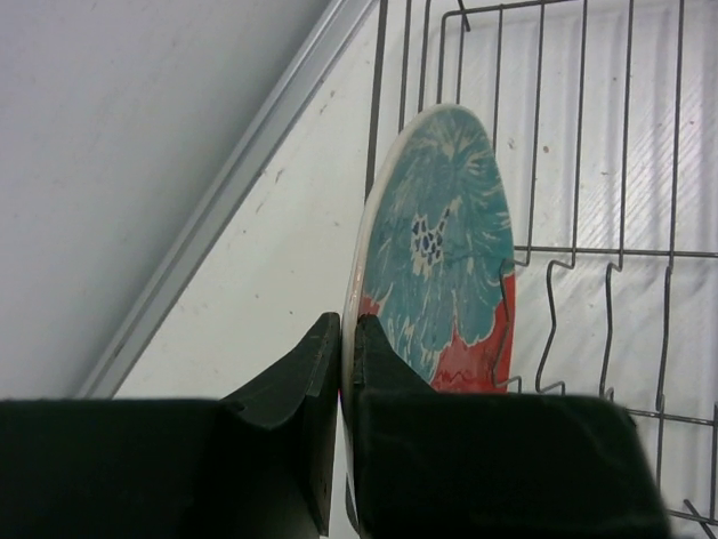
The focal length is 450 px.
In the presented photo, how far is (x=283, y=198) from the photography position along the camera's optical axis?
424mm

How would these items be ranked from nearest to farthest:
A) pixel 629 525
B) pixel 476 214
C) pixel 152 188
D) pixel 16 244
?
1. pixel 629 525
2. pixel 476 214
3. pixel 16 244
4. pixel 152 188

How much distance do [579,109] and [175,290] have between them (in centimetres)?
41.8

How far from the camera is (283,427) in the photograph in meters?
0.057

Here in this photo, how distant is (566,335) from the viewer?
322 millimetres

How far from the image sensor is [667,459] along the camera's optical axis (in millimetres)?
293

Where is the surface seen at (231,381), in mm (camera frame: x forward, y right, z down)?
(431, -124, 109)

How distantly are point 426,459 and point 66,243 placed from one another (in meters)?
0.470

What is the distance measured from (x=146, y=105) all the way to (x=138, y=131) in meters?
0.025

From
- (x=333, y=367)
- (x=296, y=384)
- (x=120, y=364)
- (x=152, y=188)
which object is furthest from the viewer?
(x=120, y=364)

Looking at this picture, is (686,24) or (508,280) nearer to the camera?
(508,280)

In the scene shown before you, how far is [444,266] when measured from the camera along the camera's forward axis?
0.222 metres

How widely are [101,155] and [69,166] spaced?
27 millimetres

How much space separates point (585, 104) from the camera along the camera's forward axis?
333mm

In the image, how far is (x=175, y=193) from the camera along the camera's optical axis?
47.1cm

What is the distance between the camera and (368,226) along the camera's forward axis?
14.7 centimetres

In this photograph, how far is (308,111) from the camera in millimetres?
421

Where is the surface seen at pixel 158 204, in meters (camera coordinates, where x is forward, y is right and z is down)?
(0.464, -0.209, -0.067)

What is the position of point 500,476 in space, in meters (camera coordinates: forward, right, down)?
(0.030, 0.010, 0.014)

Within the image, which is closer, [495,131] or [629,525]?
[629,525]

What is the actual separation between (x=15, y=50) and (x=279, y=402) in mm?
347

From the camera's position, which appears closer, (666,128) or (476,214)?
(476,214)

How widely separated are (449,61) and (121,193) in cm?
32.1
